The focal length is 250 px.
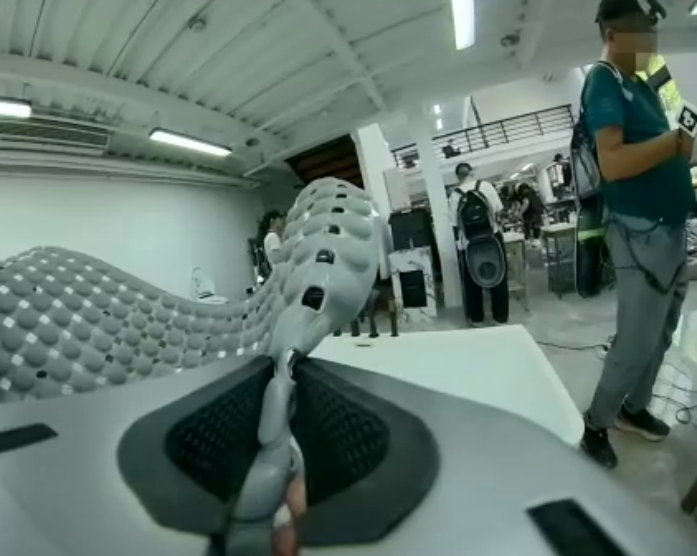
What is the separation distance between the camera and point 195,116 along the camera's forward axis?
78.74 inches

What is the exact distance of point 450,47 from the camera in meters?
2.03

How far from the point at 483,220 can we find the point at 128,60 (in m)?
3.48

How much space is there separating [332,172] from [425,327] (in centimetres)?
310.3

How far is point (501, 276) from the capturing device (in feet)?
7.51

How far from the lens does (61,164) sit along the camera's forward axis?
4.548ft

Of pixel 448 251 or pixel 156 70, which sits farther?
pixel 448 251

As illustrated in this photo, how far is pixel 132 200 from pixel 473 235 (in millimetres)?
4337

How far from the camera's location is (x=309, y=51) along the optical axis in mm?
1764

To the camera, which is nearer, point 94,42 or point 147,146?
point 94,42

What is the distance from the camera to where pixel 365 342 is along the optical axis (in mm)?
1278

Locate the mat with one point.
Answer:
(137,301)

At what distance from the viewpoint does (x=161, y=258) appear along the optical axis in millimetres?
3084

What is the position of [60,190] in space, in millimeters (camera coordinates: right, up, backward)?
(-3484, 971, -1627)

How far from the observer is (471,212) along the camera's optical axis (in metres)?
2.31

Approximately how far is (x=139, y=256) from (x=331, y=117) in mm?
3505

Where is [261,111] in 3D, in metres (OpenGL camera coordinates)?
(-1.019, 2.121, -2.578)

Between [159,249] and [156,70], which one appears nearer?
[156,70]
